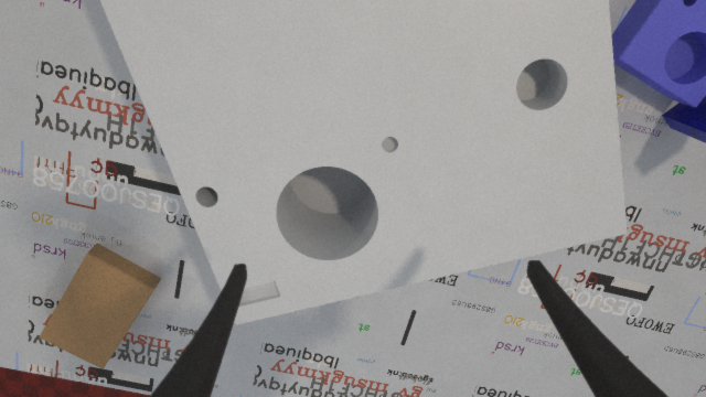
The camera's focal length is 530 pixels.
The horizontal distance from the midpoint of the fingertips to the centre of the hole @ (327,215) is 0.027 meters.
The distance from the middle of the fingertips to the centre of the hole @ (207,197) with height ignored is 0.078 meters.
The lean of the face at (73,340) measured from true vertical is 90°.
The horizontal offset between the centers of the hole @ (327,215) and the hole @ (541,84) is 0.111 meters.
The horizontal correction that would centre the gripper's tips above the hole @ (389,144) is 0.021 meters.
